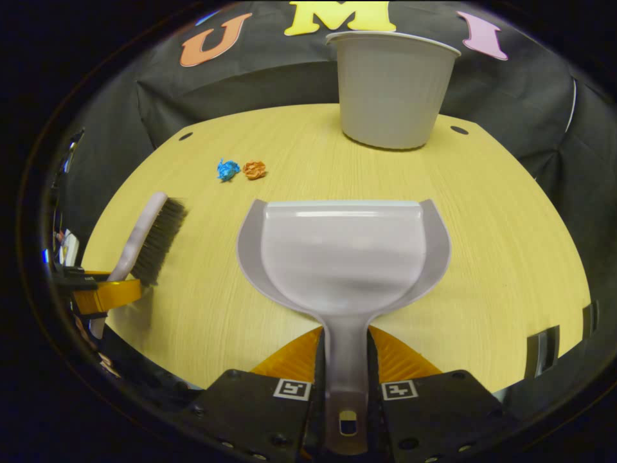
Depth check: which is nearer the camera, pixel x=435, y=335 or pixel x=522, y=226?
(1) pixel x=522, y=226
(2) pixel x=435, y=335
-> (2) pixel x=435, y=335
Compute the depth of the dustpan at pixel x=342, y=257 in camera coordinates.
(1) 81.9cm
(2) 17.4cm
(3) 8.0cm
(4) 37.8cm
-> (2) 17.4cm
Please report the distance between the lens and pixel x=453, y=114.
(1) 84.2cm
(2) 45.6cm
-> (2) 45.6cm
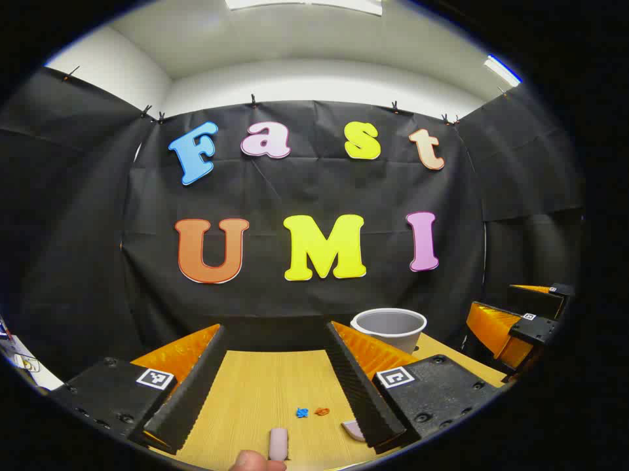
Depth check: which is nearer the camera, pixel x=392, y=260 or the bench at pixel x=256, y=385?
(1) pixel x=392, y=260
(2) the bench at pixel x=256, y=385
-> (2) the bench at pixel x=256, y=385
Compute the depth of pixel x=417, y=238 in camera coordinates.
(1) 78.2cm
(2) 123.2cm
(3) 193.9cm
-> (1) 78.2cm
Please report the distance between the lens and pixel x=398, y=313.
(1) 29.5cm
(2) 55.0cm
-> (2) 55.0cm
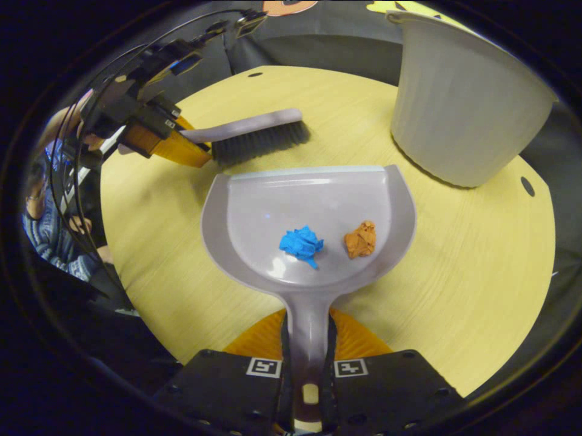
Depth check: which is nearer the camera, the dustpan at pixel x=309, y=212 or the blue paper wad at pixel x=302, y=243?
(1) the dustpan
(2) the blue paper wad
-> (2) the blue paper wad
Compute the depth of the orange paper wad at pixel x=361, y=238 in camera coordinates.
(1) 7.7cm
(2) 3.7cm
(3) 16.0cm
(4) 32.9cm
-> (3) 16.0cm
Please report the distance between the lens and pixel x=259, y=293.
(1) 16.4cm
(2) 11.7cm
-> (1) 16.4cm
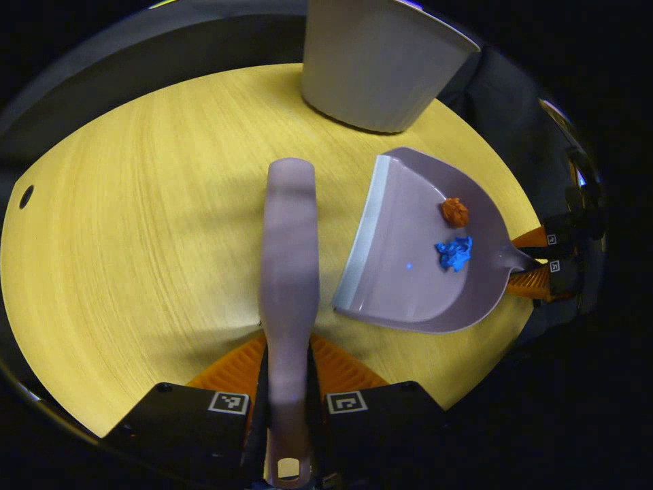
Depth check: which is nearer the camera, pixel x=218, y=371 or pixel x=223, y=402?
(1) pixel x=223, y=402
(2) pixel x=218, y=371
-> (1) pixel x=223, y=402
Compute the depth of pixel x=354, y=366 in camera coordinates.
(1) 2.1cm
(2) 0.9cm
(3) 4.5cm
(4) 9.8cm
-> (4) 9.8cm
Please report the distance between the lens and pixel x=316, y=399.
(1) 4.6cm
(2) 7.2cm
-> (2) 7.2cm
